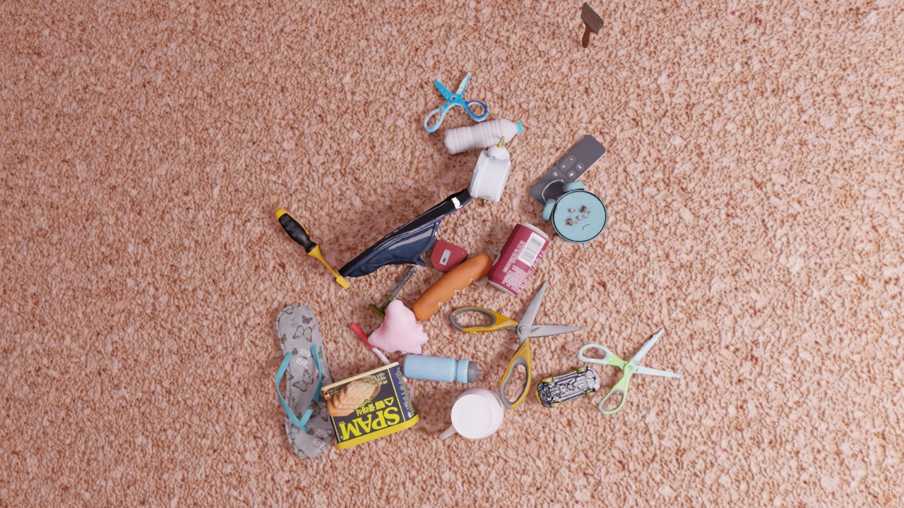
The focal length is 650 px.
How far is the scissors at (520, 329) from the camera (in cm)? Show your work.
Edges: (456, 309), (518, 405)
Actual size across the line of sight ≈ 18.9 cm
Apparent size = √((518 - 456)² + (405 - 309)²) = 114 px
Depth = focal length · actual size / apparent size = 650 · 18.9 / 114 = 107.8 cm
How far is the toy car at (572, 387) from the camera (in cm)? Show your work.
Edges: (538, 396), (599, 376)
Actual size across the line of sight ≈ 10.4 cm
Apparent size = √((599 - 538)² + (396 - 376)²) = 64 px
Depth = focal length · actual size / apparent size = 650 · 10.4 / 64 = 105.6 cm
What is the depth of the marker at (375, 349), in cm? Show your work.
Edges: (350, 324), (392, 364)
Actual size across the line of sight ≈ 10.0 cm
Apparent size = √((392 - 350)² + (364 - 324)²) = 58 px
Depth = focal length · actual size / apparent size = 650 · 10.0 / 58 = 112.1 cm
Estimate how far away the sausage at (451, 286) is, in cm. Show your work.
Edges: (414, 313), (489, 256)
Actual size across the line of sight ≈ 16.1 cm
Apparent size = √((489 - 414)² + (313 - 256)²) = 94 px
Depth = focal length · actual size / apparent size = 650 · 16.1 / 94 = 111.3 cm
